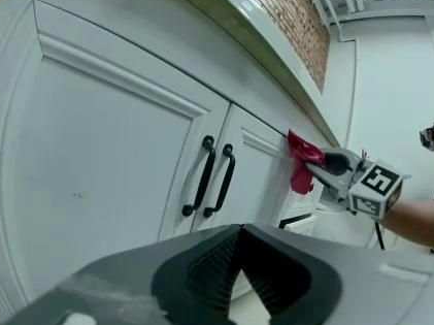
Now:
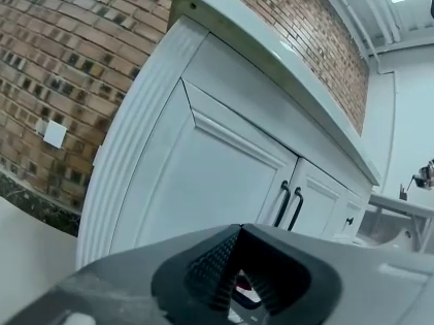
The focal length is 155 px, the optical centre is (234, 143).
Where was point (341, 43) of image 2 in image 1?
[301, 6]
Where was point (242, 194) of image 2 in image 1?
[128, 154]
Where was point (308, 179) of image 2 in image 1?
[244, 133]
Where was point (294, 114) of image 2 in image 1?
[210, 37]
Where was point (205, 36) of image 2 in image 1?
out of view
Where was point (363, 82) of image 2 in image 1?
[323, 48]
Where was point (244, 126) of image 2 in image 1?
[118, 47]
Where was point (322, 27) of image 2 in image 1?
out of view
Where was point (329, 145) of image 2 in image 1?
[273, 91]
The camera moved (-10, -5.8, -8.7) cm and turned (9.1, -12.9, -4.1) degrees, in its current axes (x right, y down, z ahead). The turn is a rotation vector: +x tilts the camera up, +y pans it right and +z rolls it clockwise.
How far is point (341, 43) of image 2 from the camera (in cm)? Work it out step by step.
In image 1: (301, 6)
Lens distortion: too large to triangulate
Depth ~ 124.3 cm
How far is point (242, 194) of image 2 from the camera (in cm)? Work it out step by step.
In image 1: (128, 154)
Lens distortion: too large to triangulate
Depth ~ 26.8 cm
